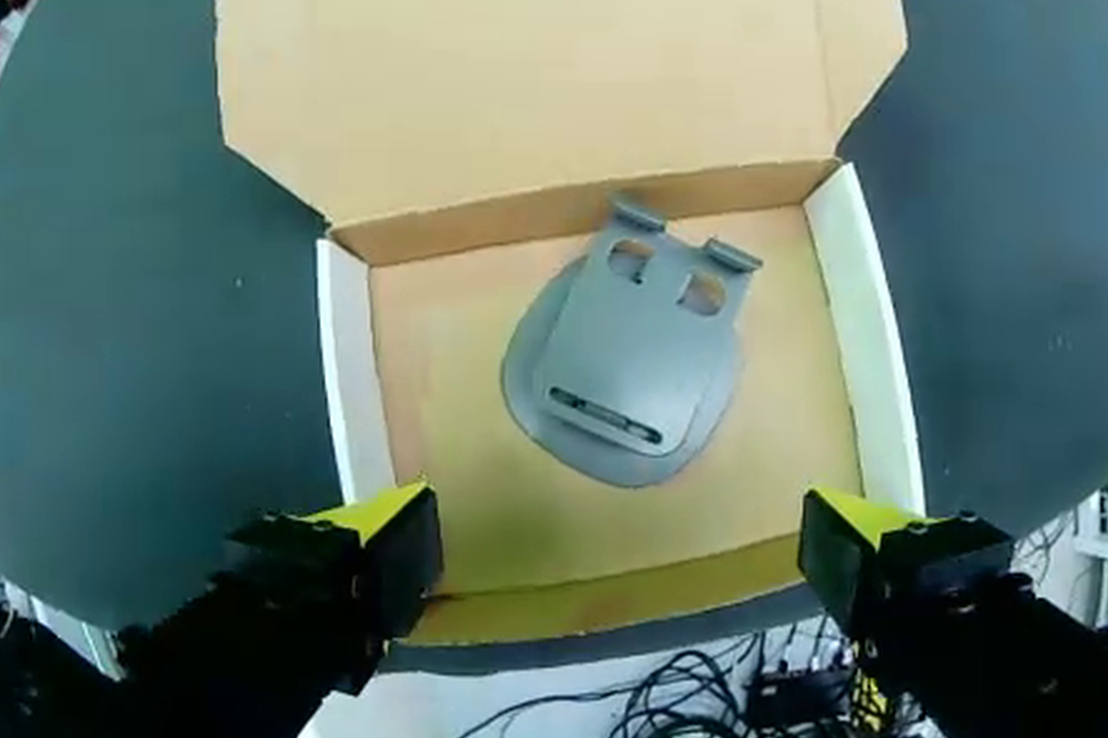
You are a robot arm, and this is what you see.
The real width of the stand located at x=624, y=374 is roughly 8.1 cm.
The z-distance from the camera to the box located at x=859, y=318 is 18.5 cm.
